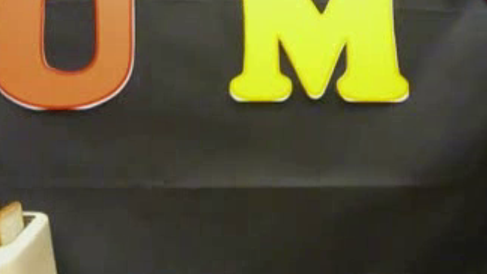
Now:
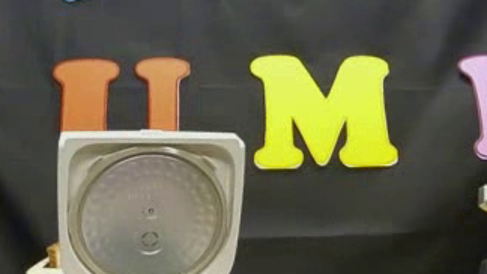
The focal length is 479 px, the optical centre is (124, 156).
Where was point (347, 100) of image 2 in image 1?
[348, 17]
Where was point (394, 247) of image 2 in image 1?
[402, 201]
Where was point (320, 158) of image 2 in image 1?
[313, 89]
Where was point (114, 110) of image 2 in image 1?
[54, 29]
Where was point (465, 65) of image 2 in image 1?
out of view
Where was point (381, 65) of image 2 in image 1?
out of view
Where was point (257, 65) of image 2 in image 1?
out of view
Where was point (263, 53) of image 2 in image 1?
out of view
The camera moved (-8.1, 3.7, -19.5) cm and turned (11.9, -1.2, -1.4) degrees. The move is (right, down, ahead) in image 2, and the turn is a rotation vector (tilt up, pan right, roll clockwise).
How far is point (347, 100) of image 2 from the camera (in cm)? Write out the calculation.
Same point in image 1: (348, 17)
Lens distortion: too large to triangulate
Estimated depth ~ 95.2 cm
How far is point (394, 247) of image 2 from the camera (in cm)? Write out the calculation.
Same point in image 1: (402, 201)
Lens distortion: too large to triangulate
Estimated depth ~ 90.4 cm
